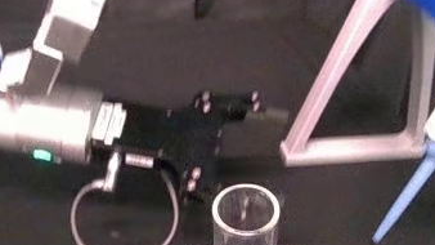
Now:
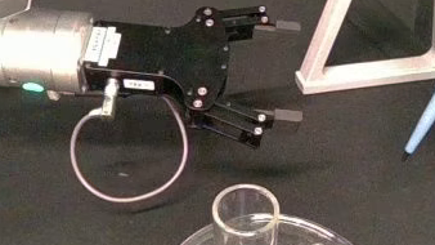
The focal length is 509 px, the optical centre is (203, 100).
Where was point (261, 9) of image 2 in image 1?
[254, 96]
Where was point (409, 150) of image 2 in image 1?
[380, 234]
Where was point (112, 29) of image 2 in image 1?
[118, 105]
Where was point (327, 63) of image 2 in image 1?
[311, 137]
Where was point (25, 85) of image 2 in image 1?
[35, 152]
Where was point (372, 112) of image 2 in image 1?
[349, 189]
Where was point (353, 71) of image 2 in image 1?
[333, 146]
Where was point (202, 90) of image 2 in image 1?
[196, 172]
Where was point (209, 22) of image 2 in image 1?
[206, 108]
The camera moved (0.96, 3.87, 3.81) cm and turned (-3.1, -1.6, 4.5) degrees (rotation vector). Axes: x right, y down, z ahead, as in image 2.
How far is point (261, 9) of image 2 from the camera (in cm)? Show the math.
Match in image 1: (254, 96)
Lens distortion: small
With the camera's turn undone = (254, 96) rotated by (3.1, 1.6, -4.5) degrees = (267, 64)
Shift in y = 64 − 9 = 55 px
Pixels from centre = 64 − 100 = -36 px
Depth = (focal length × move down − pixels from centre × move ahead) ÷ shift = (509 × 3.87 − (-36) × 3.81) ÷ 55 = (1969.83 − (-137.16)) ÷ 55 = 2106.99 ÷ 55 = 38.3 cm
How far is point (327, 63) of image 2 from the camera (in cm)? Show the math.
Match in image 1: (311, 137)
Lens distortion: small
With the camera's turn undone = (311, 137) rotated by (3.1, 1.6, -4.5) degrees = (327, 100)
Shift in y = 100 − 63 = 37 px
Pixels from centre = 100 − 100 = 0 px
Depth = (focal length × move down − pixels from centre × move ahead) ÷ shift = (509 × 3.87 − 0 × 3.81) ÷ 37 = (1969.83 − 0) ÷ 37 = 1969.83 ÷ 37 = 53.2 cm
